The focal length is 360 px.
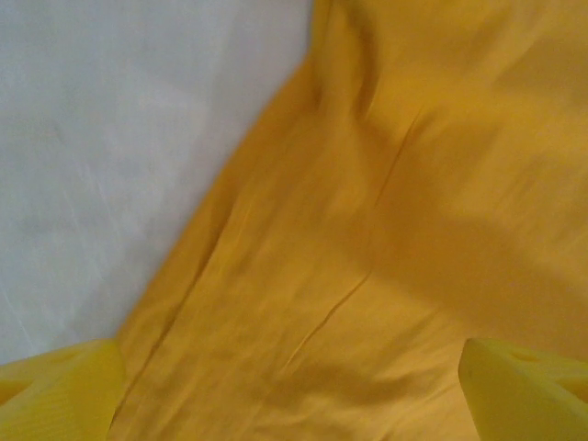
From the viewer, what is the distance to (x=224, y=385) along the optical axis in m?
0.170

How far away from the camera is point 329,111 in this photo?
0.565 ft

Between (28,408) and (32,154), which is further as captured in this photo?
(32,154)

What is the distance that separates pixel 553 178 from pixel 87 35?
24.3cm

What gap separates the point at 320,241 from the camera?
0.571 feet

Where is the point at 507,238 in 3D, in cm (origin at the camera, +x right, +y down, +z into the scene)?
(11.8, 0.9, 19.3)

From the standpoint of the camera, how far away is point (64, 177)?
0.154 metres

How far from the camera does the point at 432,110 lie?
18.2cm

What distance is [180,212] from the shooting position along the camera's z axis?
0.535 feet

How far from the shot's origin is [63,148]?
15.4cm

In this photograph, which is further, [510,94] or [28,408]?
[510,94]

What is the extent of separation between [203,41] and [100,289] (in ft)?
0.394

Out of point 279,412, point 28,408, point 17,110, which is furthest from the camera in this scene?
point 279,412

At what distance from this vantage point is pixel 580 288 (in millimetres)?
203

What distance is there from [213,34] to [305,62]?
44 millimetres

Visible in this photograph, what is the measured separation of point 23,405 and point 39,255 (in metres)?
0.112

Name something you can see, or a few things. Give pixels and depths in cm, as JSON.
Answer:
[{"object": "cloth", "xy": [387, 211], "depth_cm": 18.0}]

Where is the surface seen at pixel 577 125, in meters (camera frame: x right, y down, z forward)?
(0.159, -0.053, 0.197)
